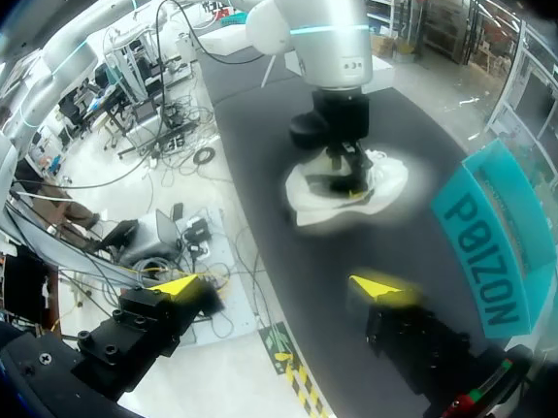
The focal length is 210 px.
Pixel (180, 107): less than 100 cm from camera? no
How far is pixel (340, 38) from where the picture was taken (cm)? Maybe 15.1 cm.
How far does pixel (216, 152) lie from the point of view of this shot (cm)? 160.8 cm.
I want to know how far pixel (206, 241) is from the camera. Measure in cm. 111.2 cm, roughly.
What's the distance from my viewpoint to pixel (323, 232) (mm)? Estimated at 406 mm.
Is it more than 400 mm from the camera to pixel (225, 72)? yes
